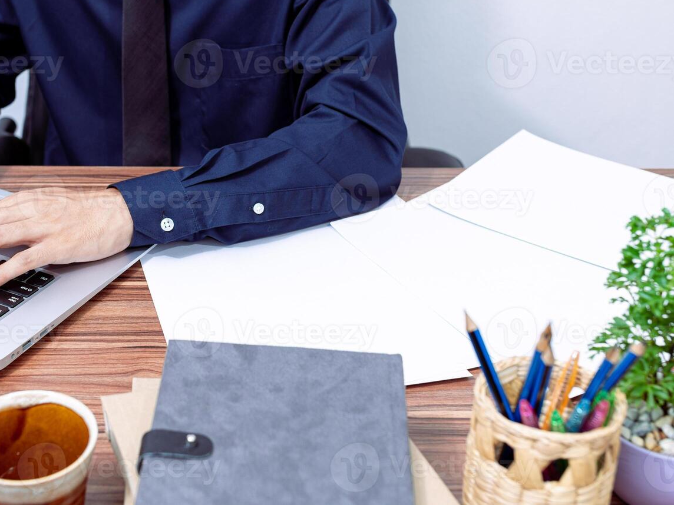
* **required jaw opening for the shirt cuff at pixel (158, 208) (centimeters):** 6.5
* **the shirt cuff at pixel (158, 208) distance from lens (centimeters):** 86.3
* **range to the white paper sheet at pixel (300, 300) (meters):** 0.802
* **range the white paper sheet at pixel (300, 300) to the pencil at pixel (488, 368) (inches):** 9.1
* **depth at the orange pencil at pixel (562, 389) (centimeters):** 60.8
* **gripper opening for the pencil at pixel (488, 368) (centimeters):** 0.7
